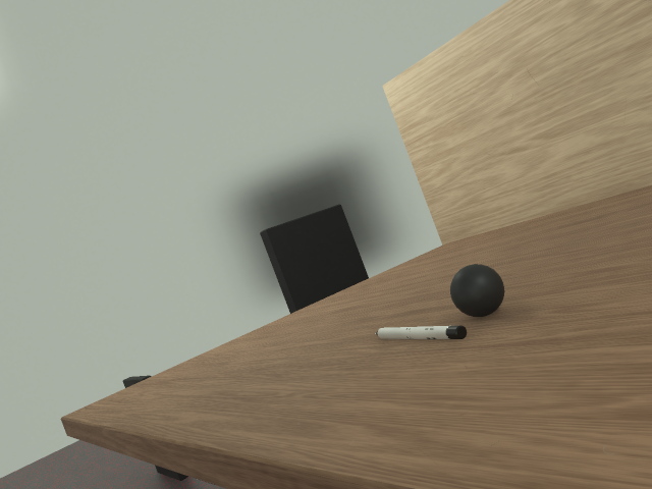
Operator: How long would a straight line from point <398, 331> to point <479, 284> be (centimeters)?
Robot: 8.5 cm.
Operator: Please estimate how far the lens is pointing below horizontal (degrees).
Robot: 0°.
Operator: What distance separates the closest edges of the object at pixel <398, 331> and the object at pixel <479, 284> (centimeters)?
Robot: 2.5 cm.
